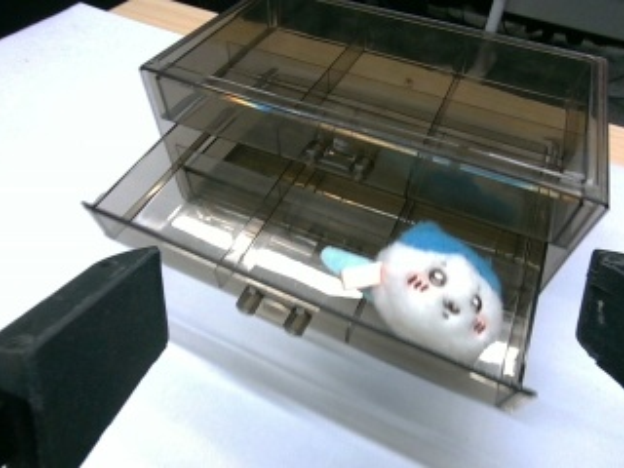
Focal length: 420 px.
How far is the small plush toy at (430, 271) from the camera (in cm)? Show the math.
Actual span ≈ 5.0 cm
Edges: (385, 321), (459, 240)
Span in the image = √((459 - 385)² + (321 - 240)²) = 110 px
Depth = focal length × actual span / span in the image = 420 × 5.0 / 110 = 19.1 cm
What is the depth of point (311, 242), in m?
0.252
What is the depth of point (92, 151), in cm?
33.2
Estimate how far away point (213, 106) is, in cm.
22.1
